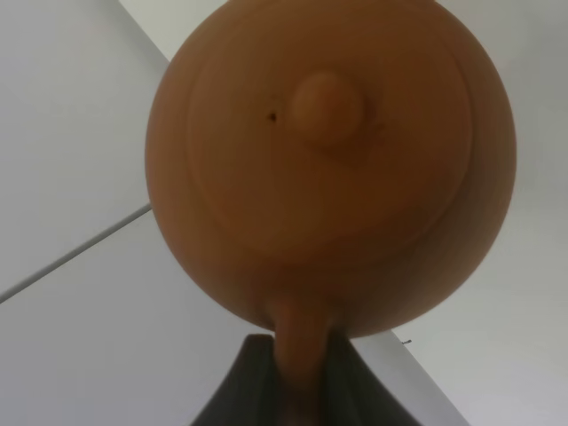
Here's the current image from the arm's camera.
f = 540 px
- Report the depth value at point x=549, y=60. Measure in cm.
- Approx. 16.5 cm.
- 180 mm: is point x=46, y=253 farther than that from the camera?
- Yes.
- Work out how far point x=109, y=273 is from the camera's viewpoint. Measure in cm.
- Approx. 38.6 cm.
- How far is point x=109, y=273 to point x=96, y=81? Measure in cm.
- Approx. 13.3 cm.
